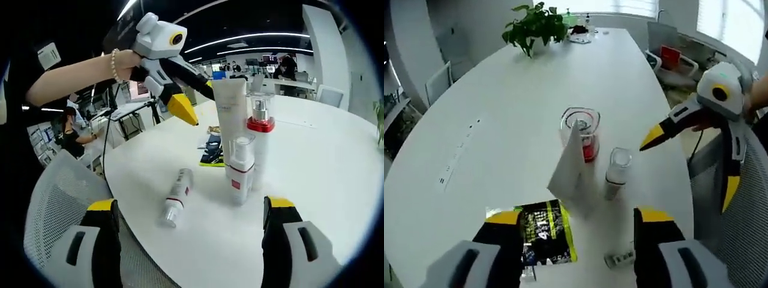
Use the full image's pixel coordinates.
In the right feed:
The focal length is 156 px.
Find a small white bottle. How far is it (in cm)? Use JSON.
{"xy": [617, 172], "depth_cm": 18.0}
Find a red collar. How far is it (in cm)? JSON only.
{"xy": [589, 151], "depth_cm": 17.4}
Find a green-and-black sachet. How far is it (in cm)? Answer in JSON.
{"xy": [546, 232], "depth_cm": 22.6}
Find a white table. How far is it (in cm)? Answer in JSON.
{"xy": [513, 111], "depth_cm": 45.2}
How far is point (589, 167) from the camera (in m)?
0.181
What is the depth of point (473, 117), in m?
0.464
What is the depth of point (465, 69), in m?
2.386
